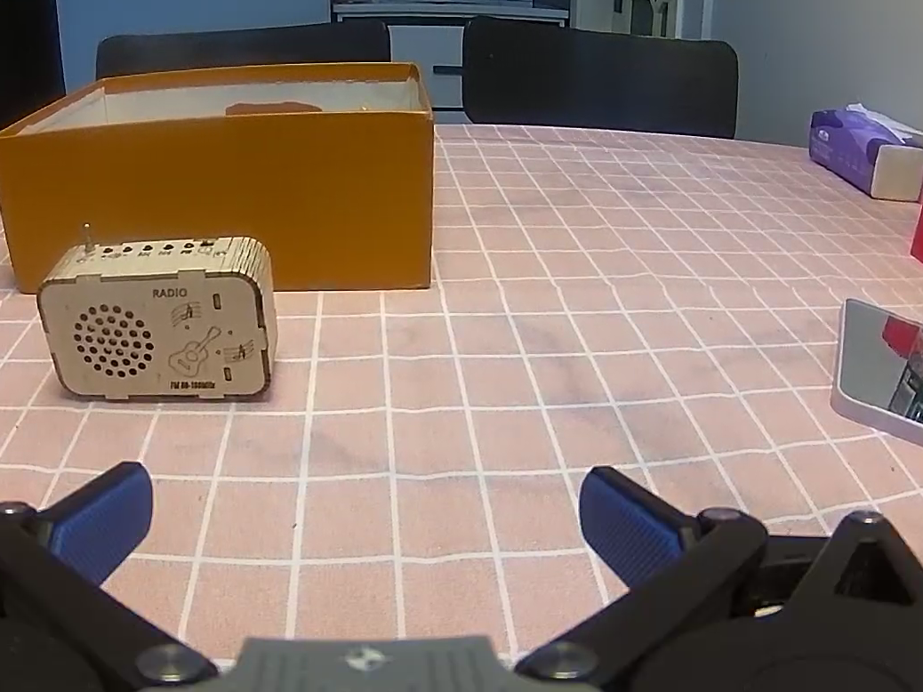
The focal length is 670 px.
**Does the small beige speaker-like box near (139, 319) lie within pixel columns width / 2 to width?**
no

**Suppose the image is cut in two down the middle and only the right piece is saved. Is the orange box near (307, 159) in the saved piece?**
no

**To push the orange box near (307, 159) off the nearer of the photo's left and right edges, which side of it do I poke, right or left?**
right

**Hooking the small beige speaker-like box near (139, 319) and towing it rightward across the picture would take it which way, away from the centre or toward the centre?**
toward the centre

